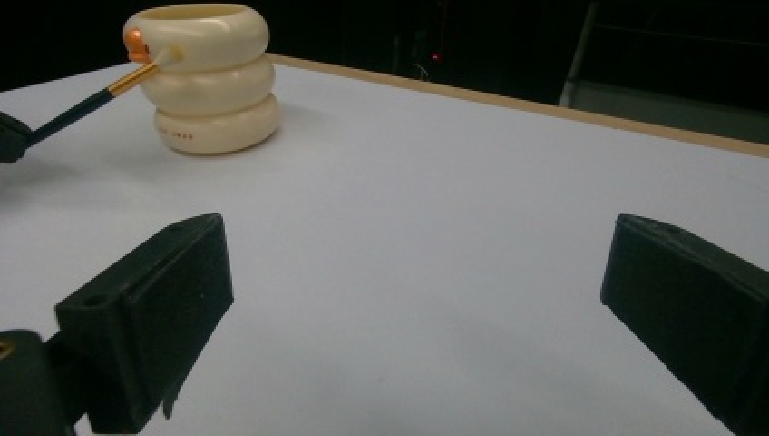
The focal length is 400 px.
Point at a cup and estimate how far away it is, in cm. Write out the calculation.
Location: (209, 93)
Endpoints: (141, 87), (272, 68)
Span in pixels = √((272 - 141)² + (87 - 68)²) = 132 px
True span ≈ 9.5 cm
Distance = focal length × true span / span in pixels = 400 × 9.5 / 132 = 28.8 cm
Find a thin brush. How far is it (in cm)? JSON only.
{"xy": [169, 57], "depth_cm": 26.4}
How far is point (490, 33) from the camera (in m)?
1.57
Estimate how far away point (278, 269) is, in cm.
21.0
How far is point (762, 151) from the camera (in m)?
0.37
